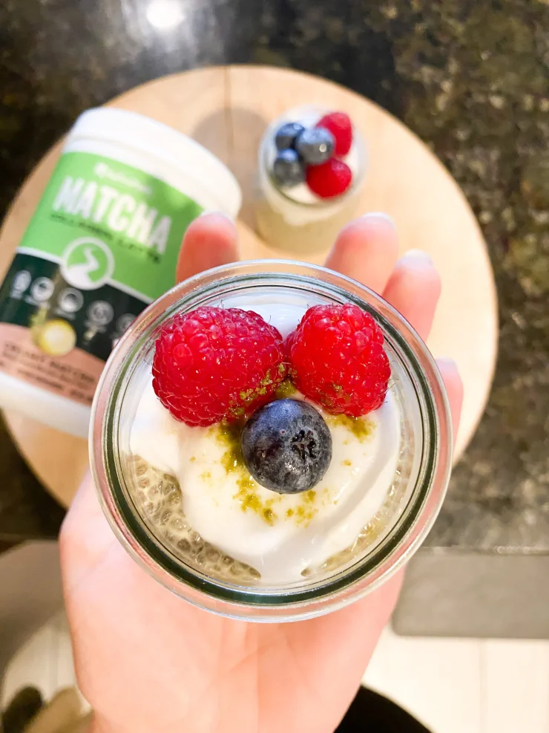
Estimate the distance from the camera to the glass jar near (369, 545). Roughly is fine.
19 centimetres

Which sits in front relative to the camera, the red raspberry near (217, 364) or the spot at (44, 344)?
the red raspberry near (217, 364)

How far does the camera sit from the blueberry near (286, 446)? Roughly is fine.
17 centimetres

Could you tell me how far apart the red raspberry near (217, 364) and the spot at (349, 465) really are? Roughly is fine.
3 centimetres

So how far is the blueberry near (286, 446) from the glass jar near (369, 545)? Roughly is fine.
3 centimetres

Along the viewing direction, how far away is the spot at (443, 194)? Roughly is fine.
25 centimetres

